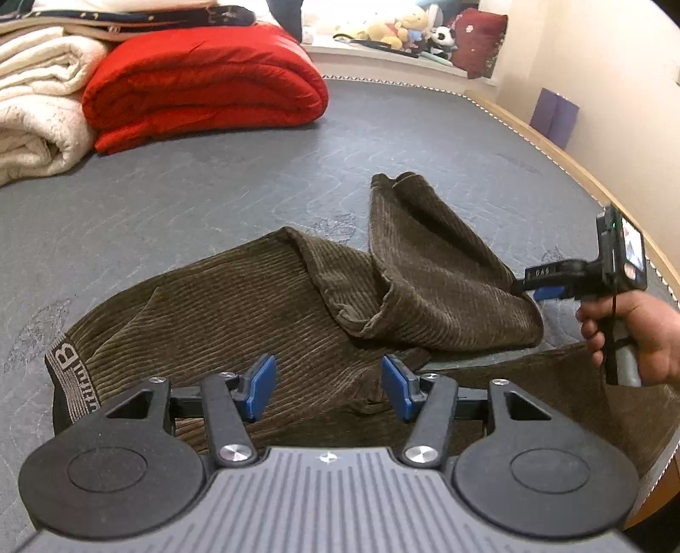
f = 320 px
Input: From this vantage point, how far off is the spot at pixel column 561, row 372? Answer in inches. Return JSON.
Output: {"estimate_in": 12.9}
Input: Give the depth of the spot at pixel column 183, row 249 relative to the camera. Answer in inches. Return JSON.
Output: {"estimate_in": 15.6}
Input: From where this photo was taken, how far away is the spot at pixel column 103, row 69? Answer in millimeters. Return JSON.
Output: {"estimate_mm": 424}
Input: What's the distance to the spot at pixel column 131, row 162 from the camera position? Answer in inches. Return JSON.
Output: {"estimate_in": 21.5}
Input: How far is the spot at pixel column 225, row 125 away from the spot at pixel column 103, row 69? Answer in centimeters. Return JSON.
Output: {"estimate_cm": 34.6}
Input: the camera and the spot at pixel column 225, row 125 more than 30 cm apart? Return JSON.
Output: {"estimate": true}
